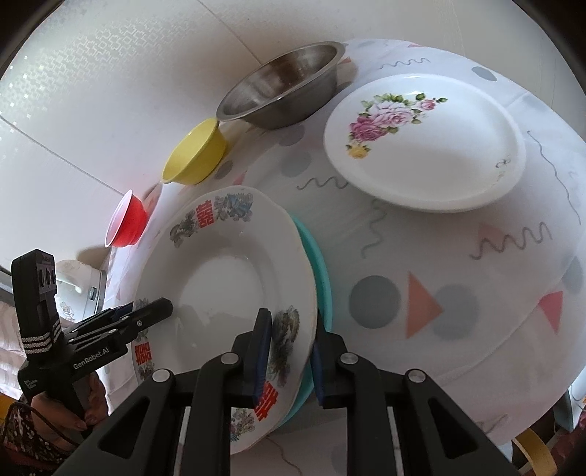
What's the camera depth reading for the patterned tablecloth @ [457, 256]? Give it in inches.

Approximately 3.8 inches

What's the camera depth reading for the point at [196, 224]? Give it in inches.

Approximately 6.9 inches

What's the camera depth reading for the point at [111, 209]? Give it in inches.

Approximately 14.6 inches

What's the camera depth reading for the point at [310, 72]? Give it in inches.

Approximately 8.6 inches

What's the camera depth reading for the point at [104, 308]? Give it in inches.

Approximately 13.3 inches

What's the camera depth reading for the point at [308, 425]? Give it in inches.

Approximately 4.1 inches

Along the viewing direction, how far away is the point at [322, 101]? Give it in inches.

Approximately 7.5 inches

